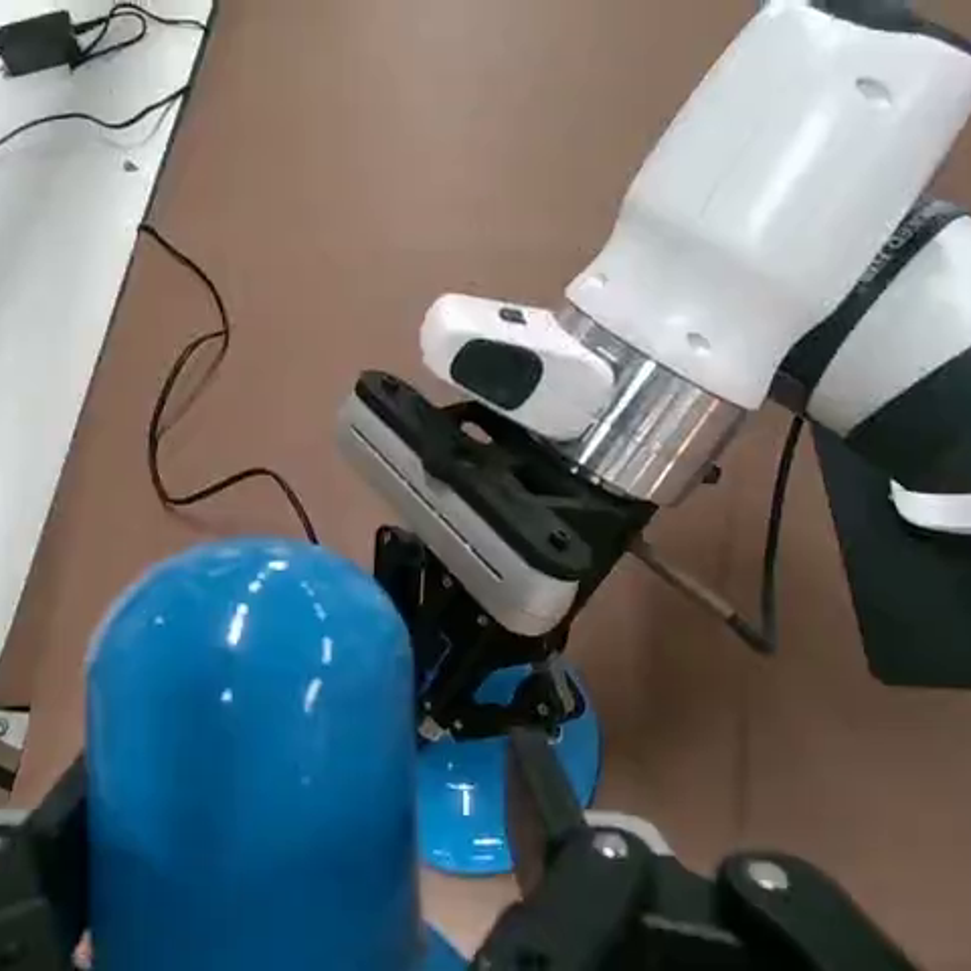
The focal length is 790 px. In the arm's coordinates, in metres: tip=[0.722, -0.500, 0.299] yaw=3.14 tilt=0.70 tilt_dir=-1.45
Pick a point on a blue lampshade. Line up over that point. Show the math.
Blue lampshade: pixel (251, 729)
Where the gripper would land: (328, 751)
Gap right in the image ≈ -0.002 m
Gap up in the image ≈ -0.010 m (measured parallel to the ground, though from here the point appears above the landing spot)
Image right, in the arm's axes = (cos(yaw), sin(yaw)) = (cos(3.14), sin(3.14)) = (-1.000, 0.002)
Image up, in the arm's axes = (-sin(yaw), cos(yaw)) = (-0.002, -1.000)
Move = gap right × image right + gap up × image up = -0.002 × (-1.000, 0.002) + (-0.010) × (-0.002, -1.000) = (0.002, 0.010) m
Goal = tip + move = (0.722, -0.500) + (0.002, 0.010) = (0.724, -0.490) m
Length of the move = √(0.002² + 0.010²) = 0.010 m
Already lined up (within 0.02 m)? 0.010 < 0.02, so yes
